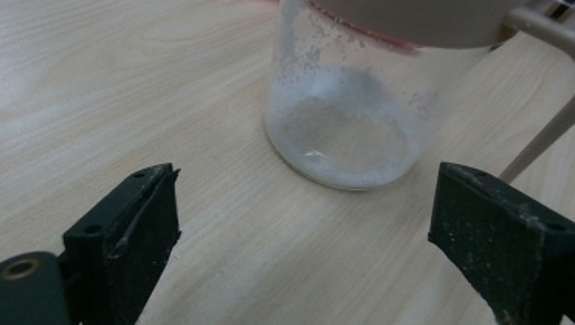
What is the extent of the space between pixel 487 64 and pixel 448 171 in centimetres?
18.8

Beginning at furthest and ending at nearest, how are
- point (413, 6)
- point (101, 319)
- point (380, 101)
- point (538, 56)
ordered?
point (538, 56) > point (380, 101) > point (413, 6) > point (101, 319)

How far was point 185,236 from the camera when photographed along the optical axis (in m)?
0.126

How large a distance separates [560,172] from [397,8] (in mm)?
155

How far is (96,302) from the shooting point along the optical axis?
6.2 cm

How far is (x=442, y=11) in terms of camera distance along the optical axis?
8.3 cm

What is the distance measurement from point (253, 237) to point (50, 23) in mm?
176

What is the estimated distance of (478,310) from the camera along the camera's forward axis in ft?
0.418

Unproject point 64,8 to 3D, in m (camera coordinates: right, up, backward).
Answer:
(-0.136, 0.094, -0.198)

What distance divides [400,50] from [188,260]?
98 millimetres

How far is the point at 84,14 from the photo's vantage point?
19.8 centimetres

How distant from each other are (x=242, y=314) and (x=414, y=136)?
8.8 cm

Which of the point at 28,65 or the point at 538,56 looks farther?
the point at 538,56

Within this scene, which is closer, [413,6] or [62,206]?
[413,6]

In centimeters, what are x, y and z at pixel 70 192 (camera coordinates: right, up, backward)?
(-8.4, -1.2, -12.8)

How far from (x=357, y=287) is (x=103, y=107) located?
13.8cm

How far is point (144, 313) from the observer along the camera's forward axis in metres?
0.108

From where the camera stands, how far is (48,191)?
0.127m

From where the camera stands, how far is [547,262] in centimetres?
6.2

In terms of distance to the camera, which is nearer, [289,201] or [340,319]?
[340,319]

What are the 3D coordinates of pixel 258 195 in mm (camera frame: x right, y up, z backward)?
(-12, -14, -141)

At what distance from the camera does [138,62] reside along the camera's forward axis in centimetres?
18.0

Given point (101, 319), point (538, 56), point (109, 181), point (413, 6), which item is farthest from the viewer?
point (538, 56)
